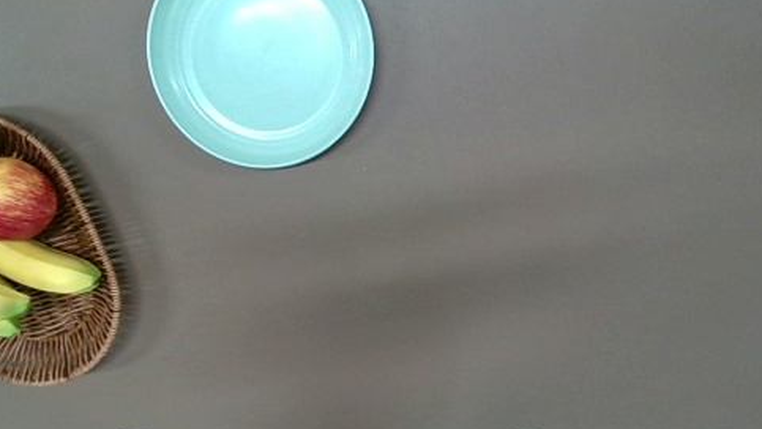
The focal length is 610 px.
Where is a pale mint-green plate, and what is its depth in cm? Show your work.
Position in the image: (261, 44)
Opposite edges: (147, 50), (373, 50)
Apparent span = 373 - 147 = 226 px
Real span ≈ 19.7 cm
Depth = focal length * real span / apparent span = 610 * 19.7 / 226 = 53.2 cm
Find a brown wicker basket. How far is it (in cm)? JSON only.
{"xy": [68, 335], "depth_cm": 62.1}
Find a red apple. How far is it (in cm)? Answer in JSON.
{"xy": [8, 201], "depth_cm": 52.5}
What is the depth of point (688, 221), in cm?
56.3
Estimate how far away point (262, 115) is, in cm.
55.5
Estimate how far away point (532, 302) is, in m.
0.592
